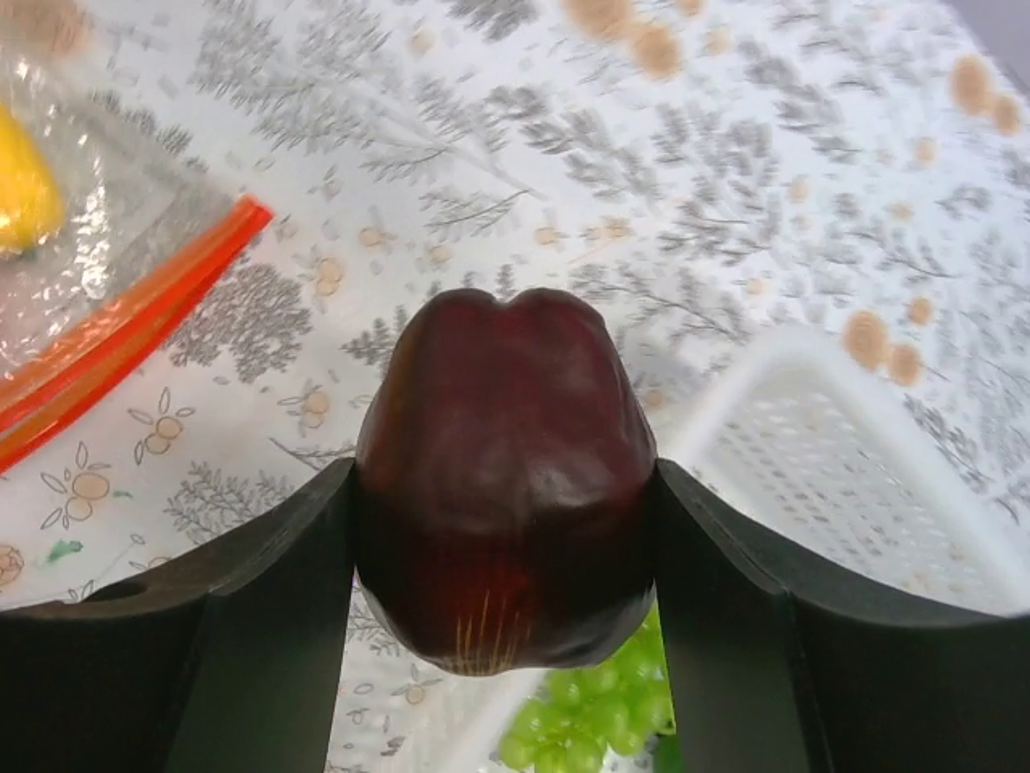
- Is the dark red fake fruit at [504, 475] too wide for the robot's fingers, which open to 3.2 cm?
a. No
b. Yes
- b. Yes
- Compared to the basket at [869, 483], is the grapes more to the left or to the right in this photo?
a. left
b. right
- a. left
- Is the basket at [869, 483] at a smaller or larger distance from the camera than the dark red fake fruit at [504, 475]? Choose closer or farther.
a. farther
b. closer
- a. farther
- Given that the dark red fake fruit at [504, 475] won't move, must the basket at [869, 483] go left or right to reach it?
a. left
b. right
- a. left
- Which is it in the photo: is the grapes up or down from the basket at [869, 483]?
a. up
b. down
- b. down
